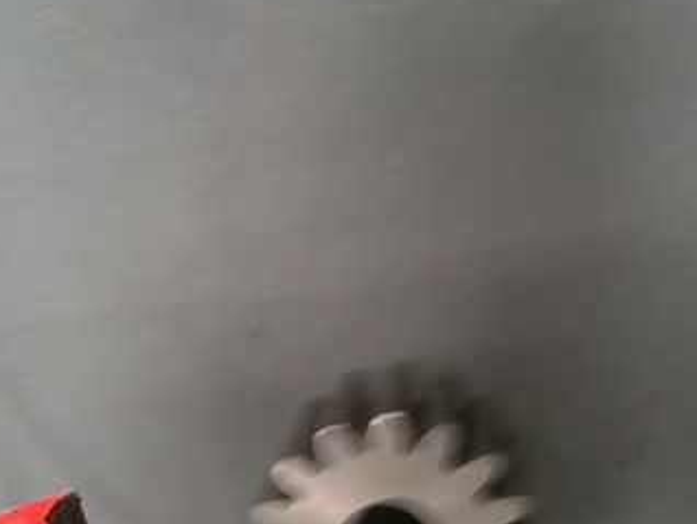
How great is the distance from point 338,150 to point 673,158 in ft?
0.181

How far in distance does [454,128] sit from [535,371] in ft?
0.145

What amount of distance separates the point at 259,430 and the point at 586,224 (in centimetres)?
6.8

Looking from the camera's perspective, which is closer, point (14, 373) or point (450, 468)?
point (450, 468)

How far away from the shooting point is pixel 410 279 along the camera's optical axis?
14.7 cm

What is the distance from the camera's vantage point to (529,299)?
0.145m

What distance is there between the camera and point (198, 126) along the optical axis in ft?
0.477

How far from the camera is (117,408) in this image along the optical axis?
0.158m

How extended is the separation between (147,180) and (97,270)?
0.061 feet

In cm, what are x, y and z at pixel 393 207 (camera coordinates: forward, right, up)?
(14.5, 0.8, 0.9)

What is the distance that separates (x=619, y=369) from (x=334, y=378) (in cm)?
5.0

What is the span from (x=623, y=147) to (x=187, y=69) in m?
0.072

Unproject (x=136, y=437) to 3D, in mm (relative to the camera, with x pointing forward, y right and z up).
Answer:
(159, -38, -32)

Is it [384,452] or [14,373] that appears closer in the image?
[384,452]

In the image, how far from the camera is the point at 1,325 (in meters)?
0.157

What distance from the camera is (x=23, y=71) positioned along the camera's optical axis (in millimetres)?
147

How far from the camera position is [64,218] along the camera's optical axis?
15.1 centimetres

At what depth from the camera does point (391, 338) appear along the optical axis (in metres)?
0.149

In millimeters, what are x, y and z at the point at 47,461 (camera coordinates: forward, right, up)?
(162, -56, -37)

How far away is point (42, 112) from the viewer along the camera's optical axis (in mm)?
148
